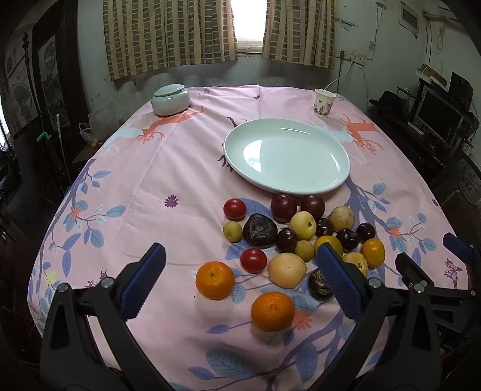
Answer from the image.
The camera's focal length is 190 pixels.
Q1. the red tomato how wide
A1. Looks like 3.1 centimeters.

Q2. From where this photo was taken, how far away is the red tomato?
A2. Estimated at 20.6 centimeters.

